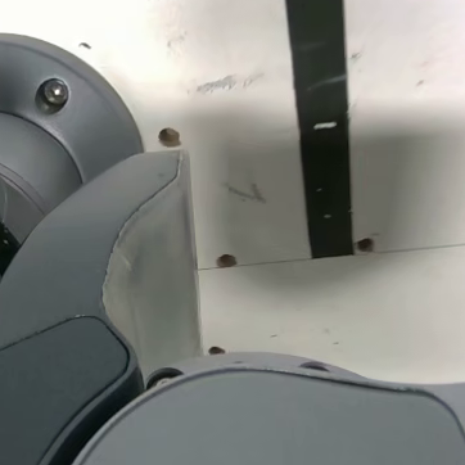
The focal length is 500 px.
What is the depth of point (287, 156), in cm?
20.8
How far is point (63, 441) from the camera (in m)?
0.060
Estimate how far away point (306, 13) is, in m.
0.176
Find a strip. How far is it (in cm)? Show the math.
Position in the image: (316, 61)
Edge pixels: (293, 77), (347, 73)
Apparent size = sqrt((347 - 293)**2 + (77 - 73)**2) = 54 px
True size ~ 2.0 cm
Distance = focal length * true size / apparent size = 500 * 2.0 / 54 = 18.5 cm
